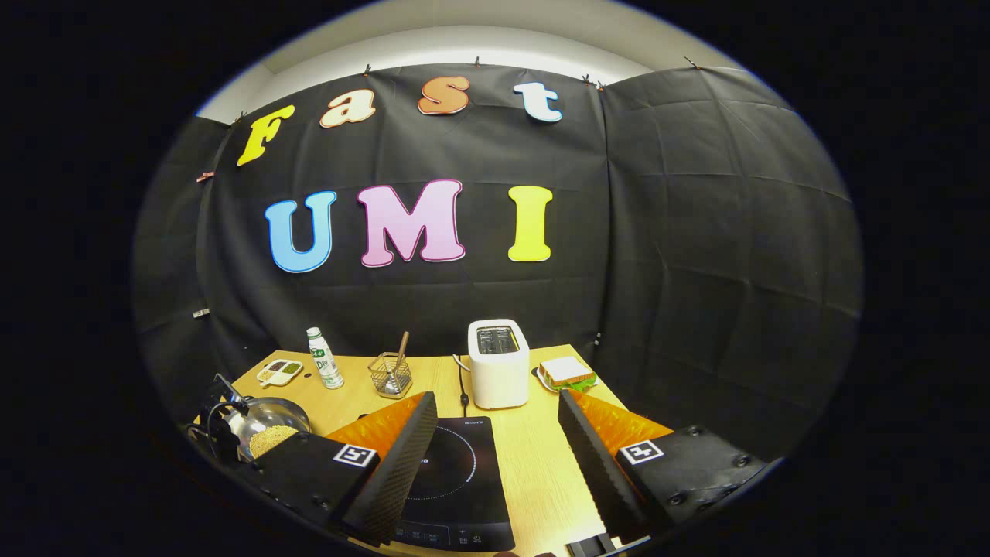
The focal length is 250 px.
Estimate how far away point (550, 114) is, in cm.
82.5
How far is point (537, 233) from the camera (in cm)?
94.6
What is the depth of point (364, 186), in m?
0.769
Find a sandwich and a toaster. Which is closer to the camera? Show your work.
Sandwich: pixel (568, 373), depth ≈ 56.6 cm
Toaster: pixel (499, 363), depth ≈ 47.9 cm
Compare the depths: 47.9 < 56.6
Answer: toaster
